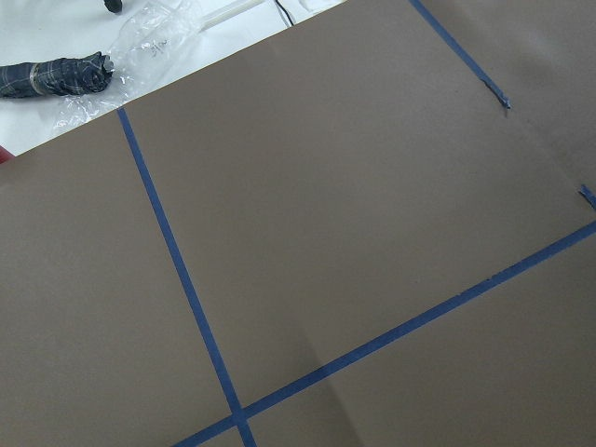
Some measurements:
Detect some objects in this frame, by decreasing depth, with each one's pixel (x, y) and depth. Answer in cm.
- clear plastic bag: [149, 43]; 69.7 cm
- dark plaid umbrella: [92, 74]; 66.3 cm
- red object: [5, 155]; 60.3 cm

